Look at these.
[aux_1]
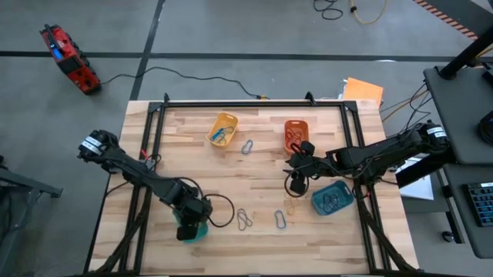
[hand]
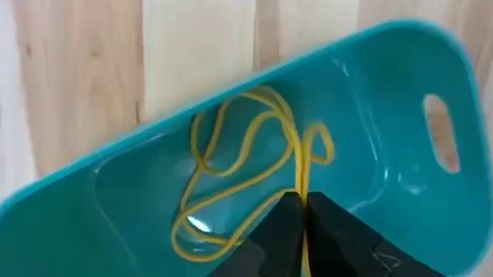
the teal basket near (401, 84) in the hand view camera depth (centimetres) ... 13.8
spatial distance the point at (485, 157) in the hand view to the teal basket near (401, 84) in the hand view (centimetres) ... 4.0
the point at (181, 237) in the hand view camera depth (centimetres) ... 16.6
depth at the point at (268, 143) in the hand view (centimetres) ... 16.2
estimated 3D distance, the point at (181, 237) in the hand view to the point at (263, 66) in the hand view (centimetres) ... 8.4
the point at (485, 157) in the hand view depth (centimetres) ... 11.7
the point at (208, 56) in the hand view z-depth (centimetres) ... 14.9
